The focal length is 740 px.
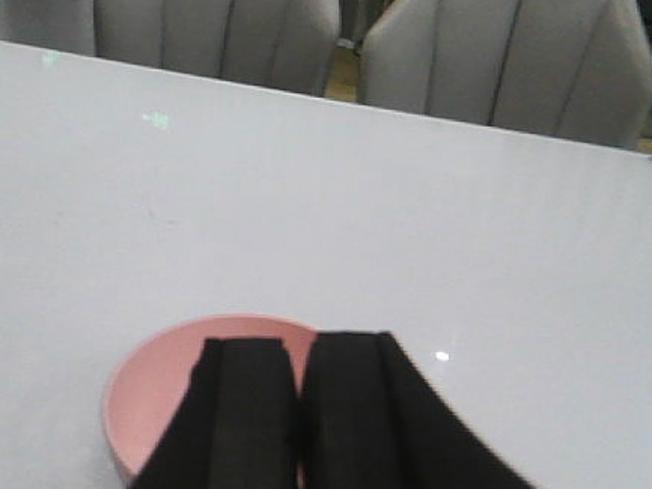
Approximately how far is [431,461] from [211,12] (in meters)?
1.413

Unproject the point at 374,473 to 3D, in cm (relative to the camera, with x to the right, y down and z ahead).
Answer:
(0.5, 2.6, 8.8)

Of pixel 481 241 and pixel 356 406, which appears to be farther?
pixel 481 241

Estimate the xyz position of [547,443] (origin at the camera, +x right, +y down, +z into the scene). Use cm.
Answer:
(12.6, 11.3, 44.7)

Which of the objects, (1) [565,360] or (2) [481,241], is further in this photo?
(2) [481,241]

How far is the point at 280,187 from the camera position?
69.9 centimetres

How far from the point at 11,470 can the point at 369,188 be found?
0.433 meters

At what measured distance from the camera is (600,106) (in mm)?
1204

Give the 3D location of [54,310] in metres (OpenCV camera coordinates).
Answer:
(-0.181, 0.044, 0.491)

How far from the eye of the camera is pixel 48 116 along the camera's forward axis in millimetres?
788

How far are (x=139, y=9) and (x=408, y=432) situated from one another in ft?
4.565

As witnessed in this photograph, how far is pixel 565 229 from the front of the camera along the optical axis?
27.23 inches

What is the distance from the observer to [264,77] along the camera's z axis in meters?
1.386

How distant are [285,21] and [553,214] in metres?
0.777

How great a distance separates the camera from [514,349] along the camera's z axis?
1.709 ft

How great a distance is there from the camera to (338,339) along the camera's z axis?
0.380 ft

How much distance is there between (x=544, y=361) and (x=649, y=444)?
0.080 meters

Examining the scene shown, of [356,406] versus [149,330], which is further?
[149,330]

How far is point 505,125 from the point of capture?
51.69 inches

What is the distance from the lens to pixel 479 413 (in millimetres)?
461

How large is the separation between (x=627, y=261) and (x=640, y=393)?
0.599 feet

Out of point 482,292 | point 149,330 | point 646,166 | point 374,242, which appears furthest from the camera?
point 646,166

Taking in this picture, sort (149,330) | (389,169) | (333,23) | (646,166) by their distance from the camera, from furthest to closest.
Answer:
(333,23)
(646,166)
(389,169)
(149,330)
